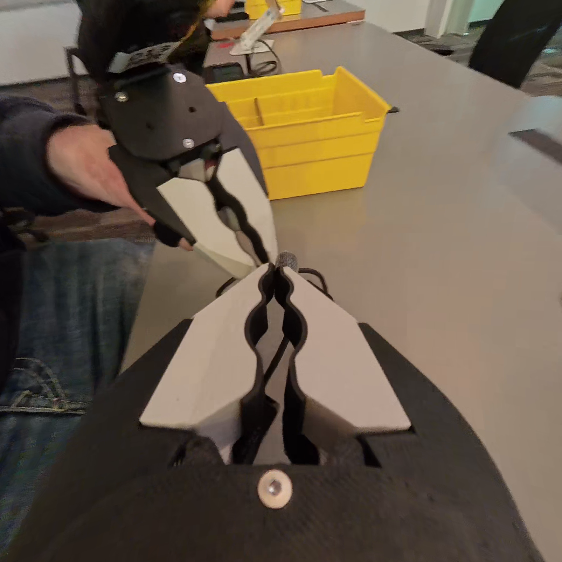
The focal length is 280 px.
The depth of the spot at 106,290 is 32 cm.
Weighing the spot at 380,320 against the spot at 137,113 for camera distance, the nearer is the spot at 137,113.
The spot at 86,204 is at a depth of 25 cm.
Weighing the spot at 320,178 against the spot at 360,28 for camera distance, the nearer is the spot at 320,178.
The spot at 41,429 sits 23 cm from the camera.
